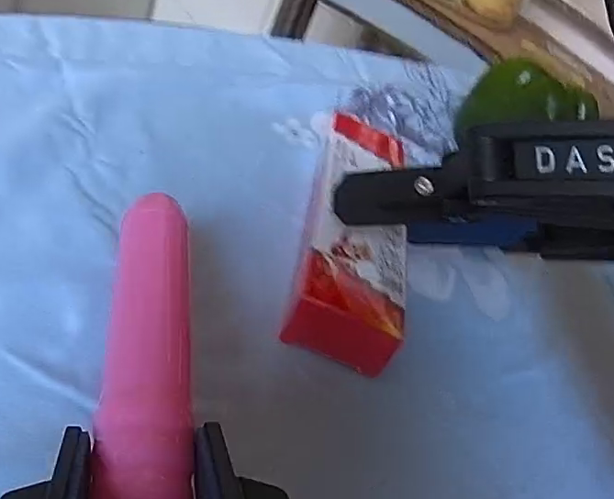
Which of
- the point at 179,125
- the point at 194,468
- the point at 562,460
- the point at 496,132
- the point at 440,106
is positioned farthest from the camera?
the point at 440,106

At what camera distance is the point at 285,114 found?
30.6 cm

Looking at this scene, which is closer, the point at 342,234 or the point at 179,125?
the point at 342,234

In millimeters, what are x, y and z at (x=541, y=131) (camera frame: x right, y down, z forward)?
(60, -30, 133)

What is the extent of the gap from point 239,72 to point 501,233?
17.1 centimetres

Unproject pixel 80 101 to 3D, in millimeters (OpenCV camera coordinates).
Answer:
(-100, -70, 239)

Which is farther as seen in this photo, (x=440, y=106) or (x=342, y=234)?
(x=440, y=106)

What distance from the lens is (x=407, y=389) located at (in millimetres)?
207

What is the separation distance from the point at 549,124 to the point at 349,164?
117 millimetres

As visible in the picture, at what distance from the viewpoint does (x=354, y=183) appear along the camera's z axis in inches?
7.71

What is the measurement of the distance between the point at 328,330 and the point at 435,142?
215 millimetres

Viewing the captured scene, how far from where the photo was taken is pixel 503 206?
0.461 ft

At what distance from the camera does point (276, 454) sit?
0.539ft

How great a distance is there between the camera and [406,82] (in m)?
0.392

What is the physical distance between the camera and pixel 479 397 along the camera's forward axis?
222mm

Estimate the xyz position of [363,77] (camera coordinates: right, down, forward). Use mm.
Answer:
(42, -113, 368)

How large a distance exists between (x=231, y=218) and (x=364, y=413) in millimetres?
94

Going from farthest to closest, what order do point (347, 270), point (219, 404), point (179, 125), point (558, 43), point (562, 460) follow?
point (558, 43), point (179, 125), point (562, 460), point (347, 270), point (219, 404)

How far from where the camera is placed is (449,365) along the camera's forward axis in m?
0.227

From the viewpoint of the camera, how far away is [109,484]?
0.101 m

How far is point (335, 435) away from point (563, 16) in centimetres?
84.3

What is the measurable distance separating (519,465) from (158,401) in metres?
0.160

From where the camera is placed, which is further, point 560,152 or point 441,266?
point 441,266
